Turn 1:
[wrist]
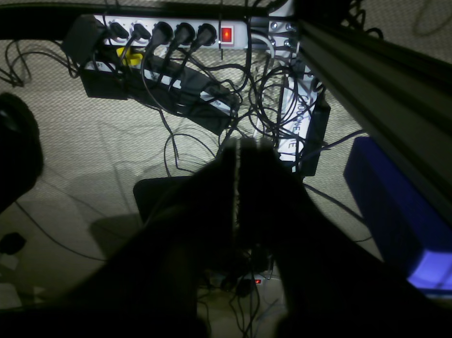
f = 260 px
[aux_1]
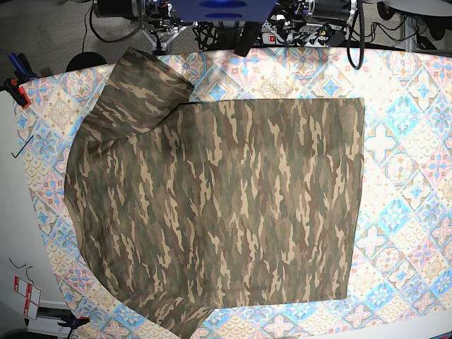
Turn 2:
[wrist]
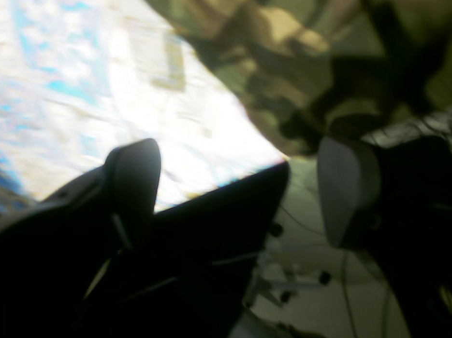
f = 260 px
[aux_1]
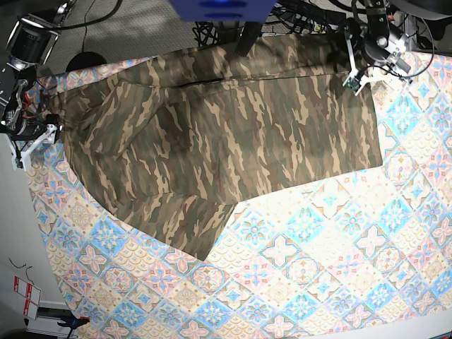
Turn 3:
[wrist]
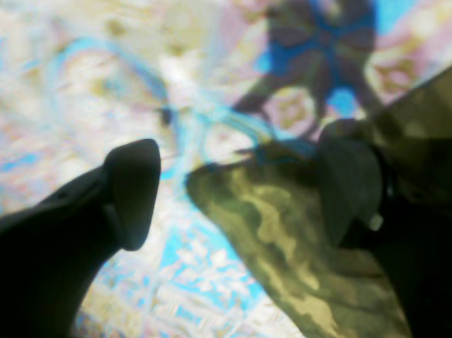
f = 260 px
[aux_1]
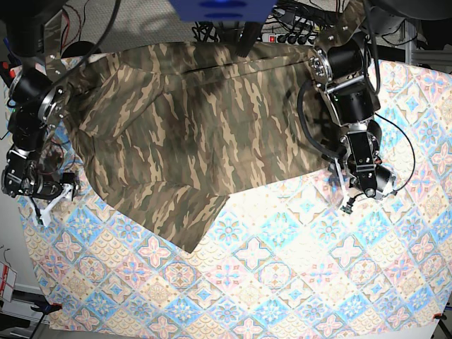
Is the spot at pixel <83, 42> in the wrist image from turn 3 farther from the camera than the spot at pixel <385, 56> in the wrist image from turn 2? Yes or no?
yes
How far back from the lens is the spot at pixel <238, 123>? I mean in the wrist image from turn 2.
7 in
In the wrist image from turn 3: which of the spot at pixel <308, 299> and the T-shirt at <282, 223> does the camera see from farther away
the spot at pixel <308, 299>
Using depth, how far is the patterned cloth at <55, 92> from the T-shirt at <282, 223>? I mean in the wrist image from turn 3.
6 in
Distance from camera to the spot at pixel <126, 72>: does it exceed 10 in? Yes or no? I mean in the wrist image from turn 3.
no
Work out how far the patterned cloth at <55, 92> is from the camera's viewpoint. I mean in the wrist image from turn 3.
7 in
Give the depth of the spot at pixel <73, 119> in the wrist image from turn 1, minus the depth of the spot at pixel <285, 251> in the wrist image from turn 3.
21 in
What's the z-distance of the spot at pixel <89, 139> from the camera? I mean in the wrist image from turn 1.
28 in
